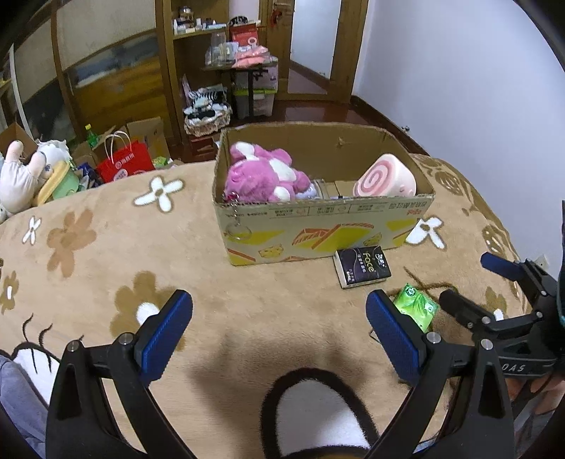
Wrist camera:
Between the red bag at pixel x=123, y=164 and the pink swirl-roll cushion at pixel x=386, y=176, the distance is 90.8 cm.
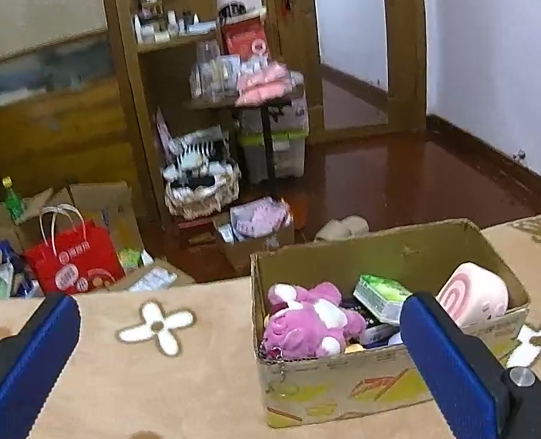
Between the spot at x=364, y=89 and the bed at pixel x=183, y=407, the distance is 200.8 cm.
